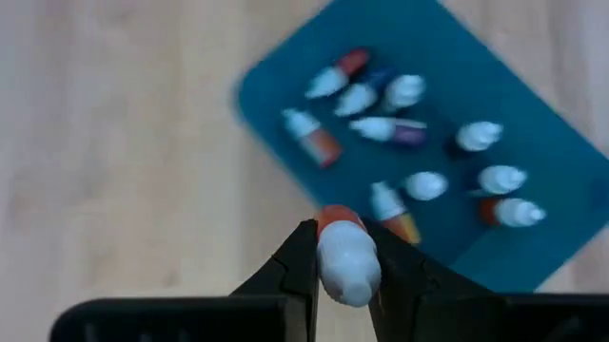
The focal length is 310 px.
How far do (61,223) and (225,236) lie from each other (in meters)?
0.133

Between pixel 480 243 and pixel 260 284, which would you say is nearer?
pixel 260 284

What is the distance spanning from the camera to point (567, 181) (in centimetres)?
21.6

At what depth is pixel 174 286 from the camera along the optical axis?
0.229m

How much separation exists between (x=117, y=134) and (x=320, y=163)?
6.43 inches

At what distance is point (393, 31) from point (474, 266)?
7.20 inches

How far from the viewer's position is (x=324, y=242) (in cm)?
8.0

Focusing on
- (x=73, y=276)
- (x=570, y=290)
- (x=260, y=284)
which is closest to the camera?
(x=260, y=284)

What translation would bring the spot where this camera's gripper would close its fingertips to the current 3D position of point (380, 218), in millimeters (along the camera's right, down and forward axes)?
(41, 12, 107)

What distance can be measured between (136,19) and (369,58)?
193mm

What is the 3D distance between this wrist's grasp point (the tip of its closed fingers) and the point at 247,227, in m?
0.134

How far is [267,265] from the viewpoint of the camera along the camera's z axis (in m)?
0.071

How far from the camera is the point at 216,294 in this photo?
227 mm

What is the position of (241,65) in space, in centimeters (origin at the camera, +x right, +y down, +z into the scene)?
(-5.2, -8.6, 24.2)

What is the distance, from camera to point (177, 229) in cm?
23.3

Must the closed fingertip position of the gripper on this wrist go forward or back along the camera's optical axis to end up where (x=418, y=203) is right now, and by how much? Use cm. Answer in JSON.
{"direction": "forward", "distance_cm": 11.3}

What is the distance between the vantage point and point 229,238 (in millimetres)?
230

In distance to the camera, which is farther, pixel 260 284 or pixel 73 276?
pixel 73 276

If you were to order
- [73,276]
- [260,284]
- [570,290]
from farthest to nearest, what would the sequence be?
[73,276] → [570,290] → [260,284]

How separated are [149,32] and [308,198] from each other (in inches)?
7.38

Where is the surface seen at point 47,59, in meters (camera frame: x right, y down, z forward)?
(-0.216, -0.096, 0.254)

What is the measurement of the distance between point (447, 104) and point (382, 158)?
0.208 ft

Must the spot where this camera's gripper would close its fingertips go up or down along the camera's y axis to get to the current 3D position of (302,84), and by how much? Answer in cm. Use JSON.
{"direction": "up", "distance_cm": 8.5}

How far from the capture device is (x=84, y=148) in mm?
244

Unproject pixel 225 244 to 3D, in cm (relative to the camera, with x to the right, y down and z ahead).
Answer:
(-6.1, 5.3, 23.0)

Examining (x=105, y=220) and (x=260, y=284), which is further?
(x=105, y=220)

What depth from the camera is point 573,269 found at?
0.698 ft
